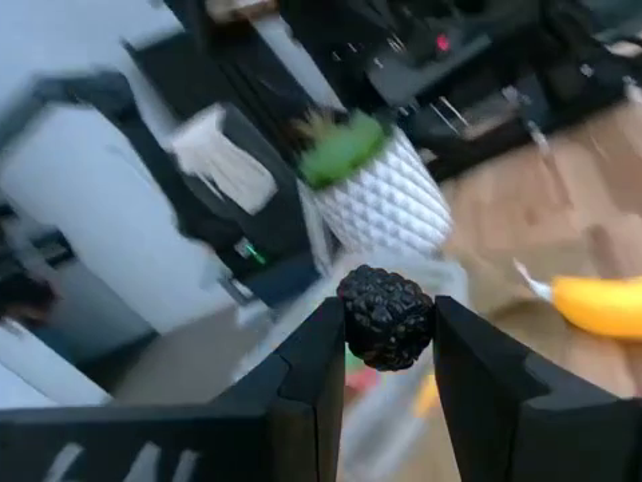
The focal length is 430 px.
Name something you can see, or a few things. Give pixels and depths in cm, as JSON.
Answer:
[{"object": "dark bumpy berry", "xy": [385, 317], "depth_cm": 10.1}]

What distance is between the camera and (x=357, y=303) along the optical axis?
0.104 metres

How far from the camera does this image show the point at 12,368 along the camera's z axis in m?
2.818

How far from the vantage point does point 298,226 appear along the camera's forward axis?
0.791 meters

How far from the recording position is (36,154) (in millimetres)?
2885

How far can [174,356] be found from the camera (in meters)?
3.161

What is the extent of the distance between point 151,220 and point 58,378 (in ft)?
4.081

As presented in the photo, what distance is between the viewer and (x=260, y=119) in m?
0.622

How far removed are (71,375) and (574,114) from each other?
3513 millimetres

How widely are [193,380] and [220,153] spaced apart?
59.34 inches

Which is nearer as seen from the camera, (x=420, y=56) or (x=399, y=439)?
(x=399, y=439)

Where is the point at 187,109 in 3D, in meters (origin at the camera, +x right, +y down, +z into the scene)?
(-0.871, -0.871, 2.930)

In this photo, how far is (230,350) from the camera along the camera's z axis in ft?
8.823

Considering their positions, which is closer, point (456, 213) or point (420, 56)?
point (456, 213)

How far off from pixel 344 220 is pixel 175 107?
2775 mm

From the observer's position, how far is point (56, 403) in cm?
295.1

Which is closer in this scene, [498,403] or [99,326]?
[498,403]

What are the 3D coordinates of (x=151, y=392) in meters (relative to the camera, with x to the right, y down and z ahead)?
(-1.094, 0.988, 2.894)
